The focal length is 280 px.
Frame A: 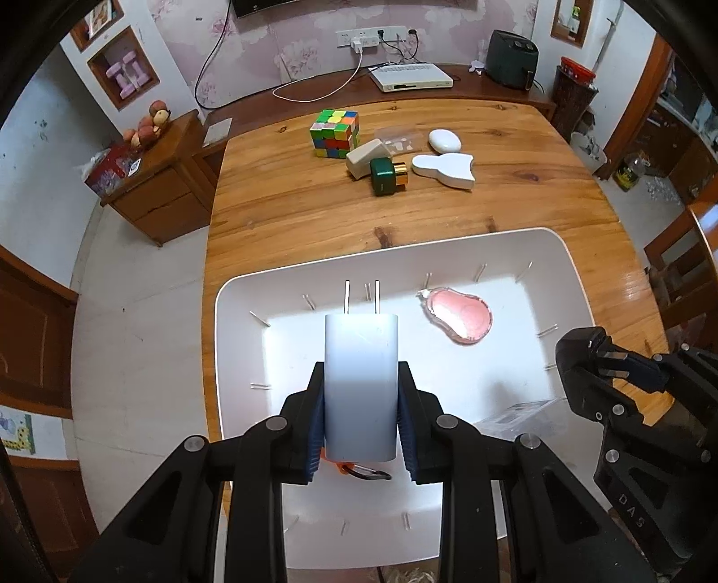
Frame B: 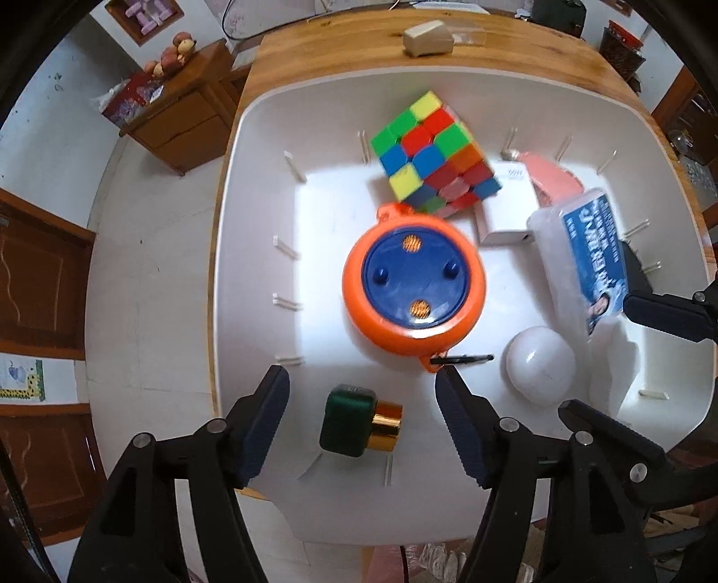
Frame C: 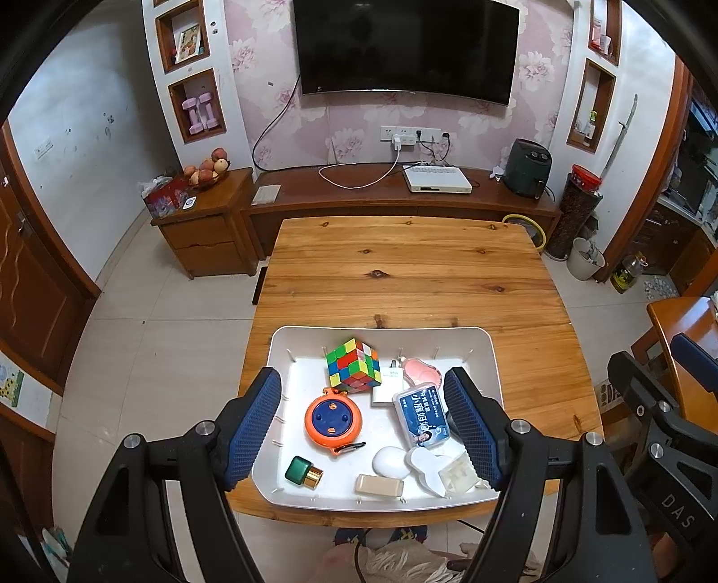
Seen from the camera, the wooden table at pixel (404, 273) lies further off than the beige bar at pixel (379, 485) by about 26.0 cm.
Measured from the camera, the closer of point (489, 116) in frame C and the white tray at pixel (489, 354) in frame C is the white tray at pixel (489, 354) in frame C.
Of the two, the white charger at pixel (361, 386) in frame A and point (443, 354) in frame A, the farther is point (443, 354) in frame A.
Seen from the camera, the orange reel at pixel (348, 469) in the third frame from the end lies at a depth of 19.1 cm.
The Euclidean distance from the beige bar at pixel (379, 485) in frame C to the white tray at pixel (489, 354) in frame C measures 23.1 cm.
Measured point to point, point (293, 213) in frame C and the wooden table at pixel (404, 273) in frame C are 91.2 cm apart.
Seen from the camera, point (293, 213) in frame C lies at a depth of 127.1 cm.
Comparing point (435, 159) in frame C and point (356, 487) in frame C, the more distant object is point (435, 159) in frame C.
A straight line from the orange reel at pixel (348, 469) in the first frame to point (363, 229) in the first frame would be 25.1 cm long.
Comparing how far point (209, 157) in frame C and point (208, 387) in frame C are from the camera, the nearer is point (208, 387) in frame C.
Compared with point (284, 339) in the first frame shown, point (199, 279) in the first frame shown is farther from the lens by 81.2 cm.
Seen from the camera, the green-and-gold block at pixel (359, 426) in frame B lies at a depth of 13.5 cm.
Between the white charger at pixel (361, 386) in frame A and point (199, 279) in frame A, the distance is 123.4 cm.
